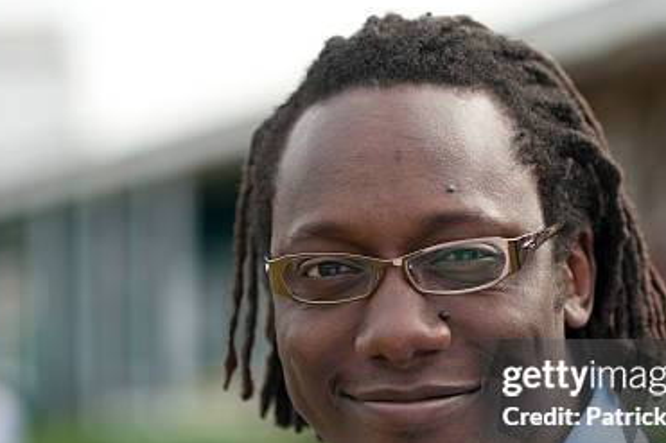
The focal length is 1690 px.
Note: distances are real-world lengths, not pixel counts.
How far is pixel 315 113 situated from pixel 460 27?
27cm

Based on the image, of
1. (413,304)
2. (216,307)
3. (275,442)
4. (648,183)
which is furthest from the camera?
(216,307)

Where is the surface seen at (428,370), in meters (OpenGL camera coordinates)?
(0.12, -0.19, -2.18)

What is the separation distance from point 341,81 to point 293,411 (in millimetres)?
708

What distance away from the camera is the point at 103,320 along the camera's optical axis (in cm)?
1649

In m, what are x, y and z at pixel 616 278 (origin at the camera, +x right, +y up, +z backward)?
(0.43, -0.09, -2.56)

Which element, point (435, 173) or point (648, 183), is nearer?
point (435, 173)

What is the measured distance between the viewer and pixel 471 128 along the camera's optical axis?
2.28 m

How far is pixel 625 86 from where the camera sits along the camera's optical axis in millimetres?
11167

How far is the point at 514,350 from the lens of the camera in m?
2.21

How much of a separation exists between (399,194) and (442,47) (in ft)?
0.98

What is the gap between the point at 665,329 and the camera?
8.86ft

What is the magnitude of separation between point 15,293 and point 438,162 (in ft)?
61.4

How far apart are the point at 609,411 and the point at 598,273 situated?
284 millimetres

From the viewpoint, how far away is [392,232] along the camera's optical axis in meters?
2.19

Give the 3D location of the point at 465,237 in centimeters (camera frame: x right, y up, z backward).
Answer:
(17, -2, -219)

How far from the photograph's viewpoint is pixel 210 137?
1427 cm

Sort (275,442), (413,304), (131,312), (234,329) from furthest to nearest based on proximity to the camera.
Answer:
(131,312)
(275,442)
(234,329)
(413,304)

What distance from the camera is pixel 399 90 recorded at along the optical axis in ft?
7.59

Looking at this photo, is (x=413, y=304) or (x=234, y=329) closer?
(x=413, y=304)

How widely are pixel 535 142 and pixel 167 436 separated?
882 centimetres

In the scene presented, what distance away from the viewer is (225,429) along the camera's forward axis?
10.4 m

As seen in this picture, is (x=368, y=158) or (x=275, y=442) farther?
(x=275, y=442)
